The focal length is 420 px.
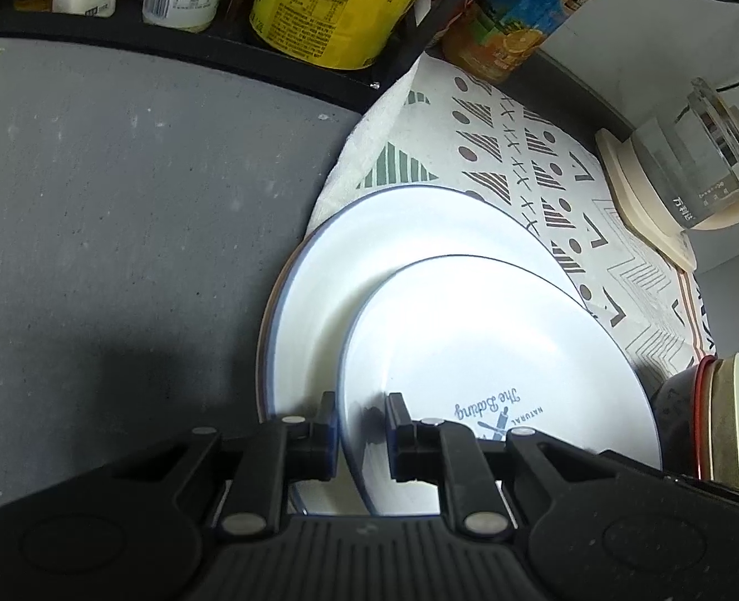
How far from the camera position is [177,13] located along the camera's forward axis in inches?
7.87

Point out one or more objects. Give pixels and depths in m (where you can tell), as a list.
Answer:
- larger white plate (370, 267): 0.181 m
- glass kettle (698, 172)
- small white plate (481, 345): 0.197 m

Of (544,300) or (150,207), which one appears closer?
(150,207)

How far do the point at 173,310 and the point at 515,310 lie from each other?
16.8cm

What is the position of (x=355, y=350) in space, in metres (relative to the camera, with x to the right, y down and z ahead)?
(-0.005, 0.019, 0.154)

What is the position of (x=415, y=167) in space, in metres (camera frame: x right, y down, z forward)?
(0.032, -0.091, 0.274)

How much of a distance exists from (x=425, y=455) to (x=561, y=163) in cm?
38.7

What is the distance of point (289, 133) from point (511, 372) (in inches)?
7.50

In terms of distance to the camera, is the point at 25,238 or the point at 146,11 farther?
the point at 146,11

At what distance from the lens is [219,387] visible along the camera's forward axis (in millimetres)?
173

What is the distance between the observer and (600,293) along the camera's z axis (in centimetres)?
33.3

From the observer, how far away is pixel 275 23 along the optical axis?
212mm

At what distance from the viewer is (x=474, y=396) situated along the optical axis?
7.31 inches

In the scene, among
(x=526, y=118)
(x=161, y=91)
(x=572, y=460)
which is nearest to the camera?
(x=572, y=460)

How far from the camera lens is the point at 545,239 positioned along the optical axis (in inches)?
12.55

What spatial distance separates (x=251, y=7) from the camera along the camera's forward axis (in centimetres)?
22.4

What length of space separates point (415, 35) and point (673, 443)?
0.328m

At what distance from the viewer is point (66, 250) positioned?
15.8cm
